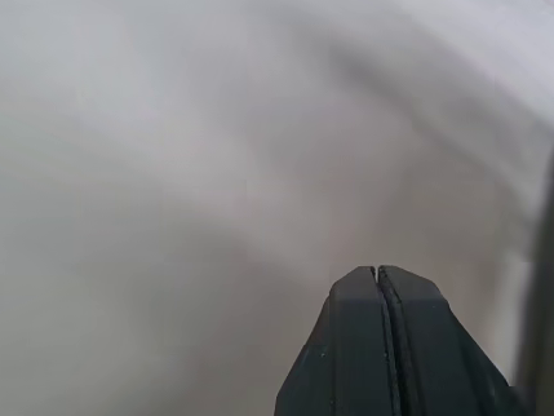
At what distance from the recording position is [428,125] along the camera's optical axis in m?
0.211

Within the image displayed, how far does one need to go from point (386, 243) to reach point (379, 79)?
0.089 meters

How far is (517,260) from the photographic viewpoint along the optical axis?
7.16 inches

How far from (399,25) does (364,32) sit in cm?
3.3

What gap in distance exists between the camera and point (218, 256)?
5.20 inches

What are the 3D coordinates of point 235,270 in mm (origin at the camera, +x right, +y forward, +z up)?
(-10, 131, -16)

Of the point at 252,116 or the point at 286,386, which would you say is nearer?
the point at 286,386

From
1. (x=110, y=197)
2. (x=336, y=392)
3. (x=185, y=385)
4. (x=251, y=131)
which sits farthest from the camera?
(x=251, y=131)

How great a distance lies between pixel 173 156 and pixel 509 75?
21.8 cm

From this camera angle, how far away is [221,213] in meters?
0.141

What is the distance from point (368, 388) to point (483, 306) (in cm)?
11.4

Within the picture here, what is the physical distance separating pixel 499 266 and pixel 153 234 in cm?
12.2

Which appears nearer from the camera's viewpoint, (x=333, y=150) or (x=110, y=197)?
(x=110, y=197)

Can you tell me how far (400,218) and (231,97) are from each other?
6.9 centimetres

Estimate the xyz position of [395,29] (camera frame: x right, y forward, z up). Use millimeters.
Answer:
(60, 255, 90)

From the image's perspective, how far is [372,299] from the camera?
74mm

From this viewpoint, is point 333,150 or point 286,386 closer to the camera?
point 286,386

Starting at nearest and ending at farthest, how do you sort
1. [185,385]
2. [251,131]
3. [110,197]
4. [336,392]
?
[336,392], [185,385], [110,197], [251,131]

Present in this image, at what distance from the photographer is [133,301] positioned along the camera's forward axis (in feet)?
0.380

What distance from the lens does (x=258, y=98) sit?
0.176 meters

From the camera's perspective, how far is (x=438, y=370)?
0.203 feet

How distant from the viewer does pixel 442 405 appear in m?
0.058

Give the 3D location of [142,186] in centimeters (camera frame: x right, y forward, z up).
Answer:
(-3.5, 13.7, 0.5)
